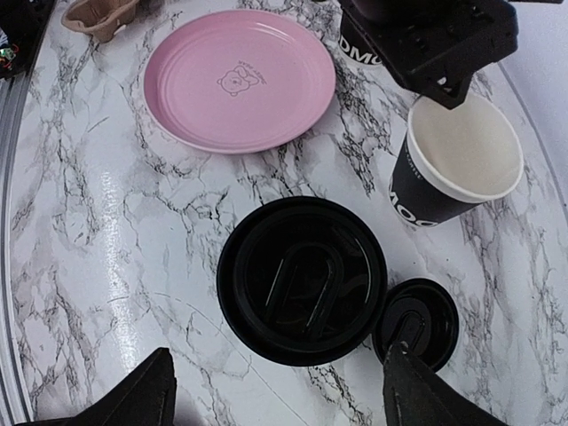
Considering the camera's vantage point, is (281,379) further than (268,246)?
Yes

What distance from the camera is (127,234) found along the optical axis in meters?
0.257

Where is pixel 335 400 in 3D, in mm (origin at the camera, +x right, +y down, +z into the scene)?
(51, 167, 231)

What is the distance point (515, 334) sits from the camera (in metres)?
0.257

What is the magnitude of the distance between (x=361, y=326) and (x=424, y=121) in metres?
0.143

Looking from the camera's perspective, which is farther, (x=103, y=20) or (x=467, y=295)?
(x=103, y=20)

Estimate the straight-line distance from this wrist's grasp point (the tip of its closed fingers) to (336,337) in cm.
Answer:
6.2

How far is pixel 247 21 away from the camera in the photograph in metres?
0.319

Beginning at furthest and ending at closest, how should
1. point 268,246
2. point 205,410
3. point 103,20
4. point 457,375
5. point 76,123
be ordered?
point 103,20 > point 76,123 > point 457,375 > point 205,410 > point 268,246

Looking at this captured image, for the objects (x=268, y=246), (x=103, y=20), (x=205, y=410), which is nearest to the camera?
(x=268, y=246)

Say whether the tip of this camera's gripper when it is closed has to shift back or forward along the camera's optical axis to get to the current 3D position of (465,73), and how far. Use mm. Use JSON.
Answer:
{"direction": "forward", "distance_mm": 19}

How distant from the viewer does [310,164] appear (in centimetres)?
29.0

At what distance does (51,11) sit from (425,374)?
63.1 centimetres

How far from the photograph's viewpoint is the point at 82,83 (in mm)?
300

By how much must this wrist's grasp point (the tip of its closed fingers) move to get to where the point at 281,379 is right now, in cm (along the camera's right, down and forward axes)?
(0.3, 9.1, 14.0)

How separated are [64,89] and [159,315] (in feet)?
0.974

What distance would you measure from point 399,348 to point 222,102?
27.8 cm

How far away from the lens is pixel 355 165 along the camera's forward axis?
29.4 centimetres

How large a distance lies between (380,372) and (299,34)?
0.362m

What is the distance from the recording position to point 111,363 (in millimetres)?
223

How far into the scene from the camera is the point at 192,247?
259 millimetres

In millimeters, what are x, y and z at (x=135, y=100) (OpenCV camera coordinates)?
(-155, -121, 297)

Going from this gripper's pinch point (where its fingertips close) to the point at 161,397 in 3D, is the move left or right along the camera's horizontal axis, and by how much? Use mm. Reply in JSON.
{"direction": "left", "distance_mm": 38}

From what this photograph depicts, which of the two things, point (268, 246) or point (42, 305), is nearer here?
point (268, 246)

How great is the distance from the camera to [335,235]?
0.169 meters

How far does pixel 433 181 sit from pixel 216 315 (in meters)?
0.198

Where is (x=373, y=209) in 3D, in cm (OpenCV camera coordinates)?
(9.2, -0.1, 28.2)
